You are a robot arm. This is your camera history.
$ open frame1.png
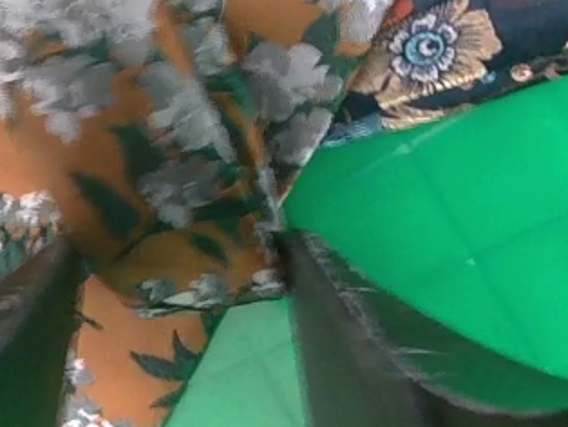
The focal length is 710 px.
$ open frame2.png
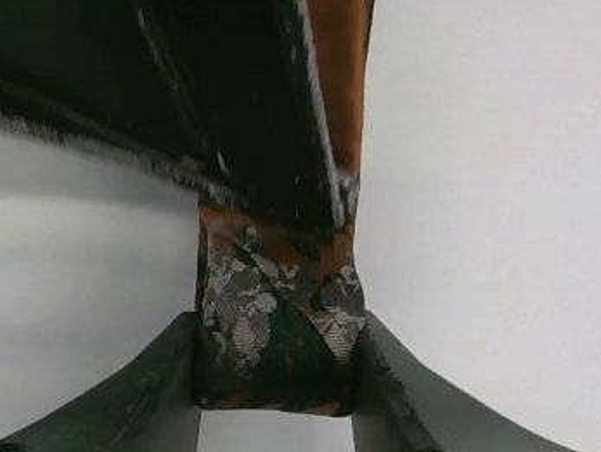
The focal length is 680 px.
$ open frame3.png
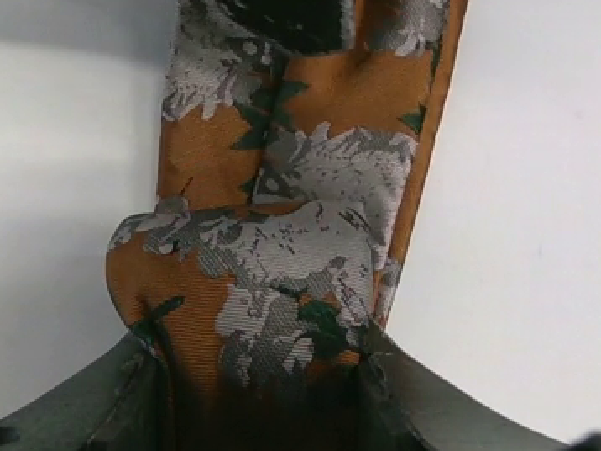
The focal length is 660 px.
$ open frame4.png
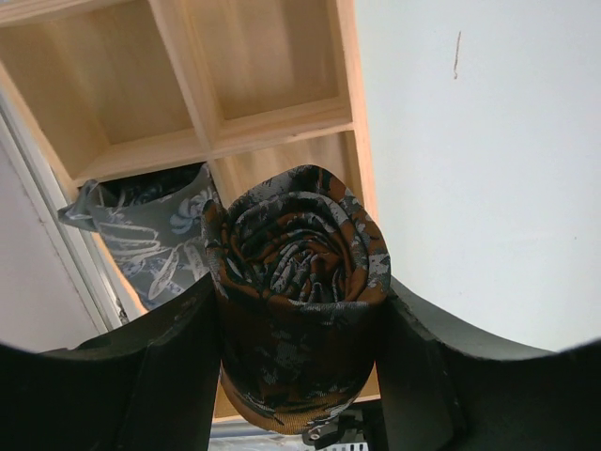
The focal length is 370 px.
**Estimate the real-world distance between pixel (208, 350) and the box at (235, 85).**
156 mm

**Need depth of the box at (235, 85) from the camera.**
210 mm

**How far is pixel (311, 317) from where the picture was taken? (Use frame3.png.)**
108 mm

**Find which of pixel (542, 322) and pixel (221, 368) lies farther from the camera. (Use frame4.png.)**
pixel (542, 322)

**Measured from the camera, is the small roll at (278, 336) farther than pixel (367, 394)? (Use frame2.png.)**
yes

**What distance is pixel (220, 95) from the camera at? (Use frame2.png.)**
124 mm

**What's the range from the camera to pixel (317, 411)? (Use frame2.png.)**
140 mm

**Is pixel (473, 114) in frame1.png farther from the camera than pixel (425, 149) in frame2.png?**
no

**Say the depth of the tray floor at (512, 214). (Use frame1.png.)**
140 mm

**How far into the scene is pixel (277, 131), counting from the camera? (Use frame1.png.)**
135 mm

